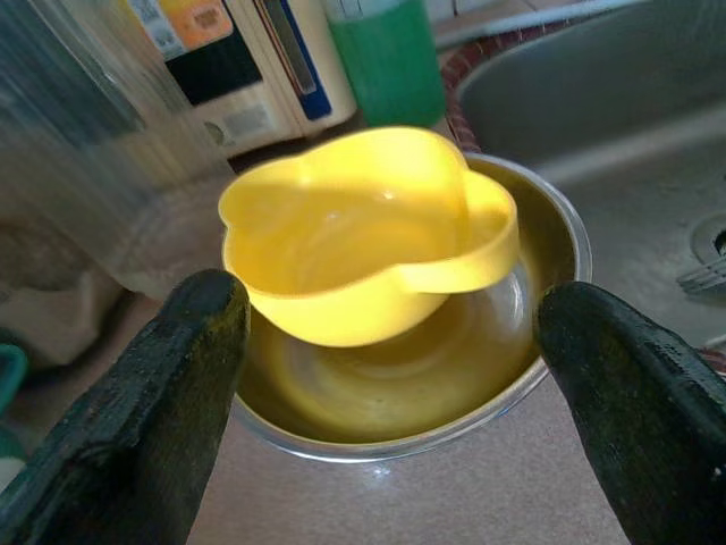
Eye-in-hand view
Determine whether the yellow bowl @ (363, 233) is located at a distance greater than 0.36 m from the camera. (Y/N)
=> N.
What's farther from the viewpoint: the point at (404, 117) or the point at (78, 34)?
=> The point at (404, 117).
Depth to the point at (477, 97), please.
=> 0.371 m.
